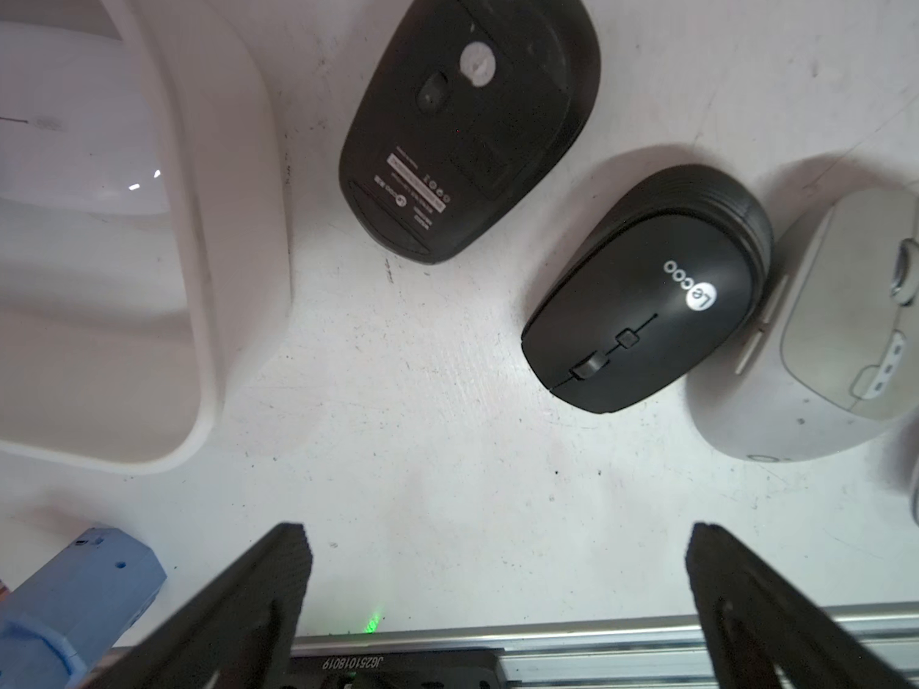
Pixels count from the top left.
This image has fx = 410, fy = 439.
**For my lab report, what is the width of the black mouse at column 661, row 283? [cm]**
roughly 5.8 centimetres

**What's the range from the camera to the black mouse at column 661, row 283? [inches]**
I'd say 5.3 inches.

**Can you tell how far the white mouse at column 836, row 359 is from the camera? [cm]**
Estimated at 12.9 centimetres.

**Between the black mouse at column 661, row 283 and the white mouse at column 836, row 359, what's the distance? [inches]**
About 2.3 inches apart.

